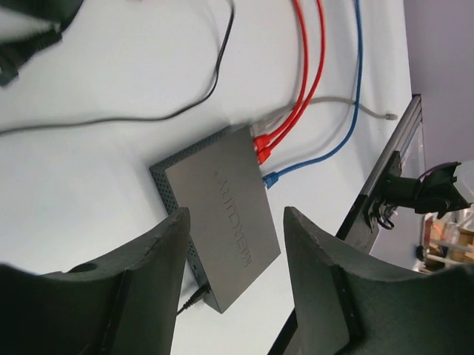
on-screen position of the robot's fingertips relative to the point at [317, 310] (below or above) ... Above.
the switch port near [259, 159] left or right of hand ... Right.
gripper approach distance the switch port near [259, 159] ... 14 cm.
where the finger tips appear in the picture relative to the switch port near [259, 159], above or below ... Below.
